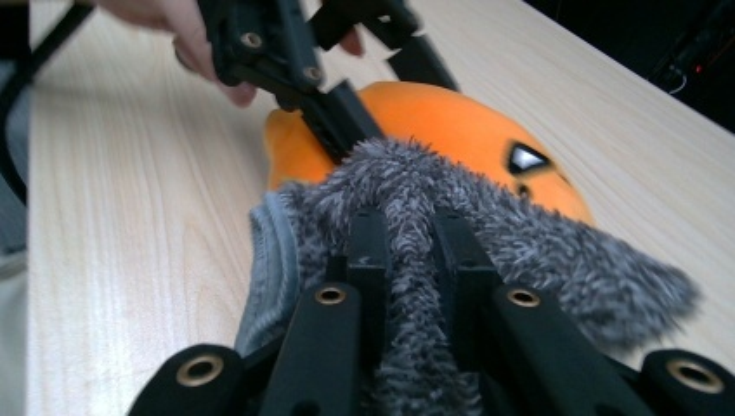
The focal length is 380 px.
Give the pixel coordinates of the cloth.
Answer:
[555, 260]

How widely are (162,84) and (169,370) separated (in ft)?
0.908

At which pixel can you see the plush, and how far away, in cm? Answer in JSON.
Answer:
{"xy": [451, 111], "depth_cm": 16.0}

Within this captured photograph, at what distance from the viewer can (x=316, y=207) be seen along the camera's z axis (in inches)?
3.85

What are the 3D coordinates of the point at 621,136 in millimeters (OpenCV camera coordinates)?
(241, -68, 354)

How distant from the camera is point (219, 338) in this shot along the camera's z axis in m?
0.165

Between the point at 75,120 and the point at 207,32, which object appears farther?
the point at 75,120

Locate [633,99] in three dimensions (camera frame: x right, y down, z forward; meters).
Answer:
(0.295, -0.120, 0.414)

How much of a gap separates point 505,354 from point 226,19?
5.08 inches

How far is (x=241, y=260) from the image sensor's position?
193 mm

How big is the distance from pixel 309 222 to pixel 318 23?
0.128 metres

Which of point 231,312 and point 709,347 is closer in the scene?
point 231,312

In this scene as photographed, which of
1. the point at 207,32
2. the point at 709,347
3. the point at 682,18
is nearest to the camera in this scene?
the point at 207,32

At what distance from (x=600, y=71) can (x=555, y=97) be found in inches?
4.87

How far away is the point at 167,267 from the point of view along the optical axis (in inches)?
7.18

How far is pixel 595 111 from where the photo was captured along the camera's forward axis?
37.8cm

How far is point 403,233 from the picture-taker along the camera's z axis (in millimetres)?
93

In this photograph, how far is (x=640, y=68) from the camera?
1415 mm

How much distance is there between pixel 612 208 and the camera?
0.278 metres
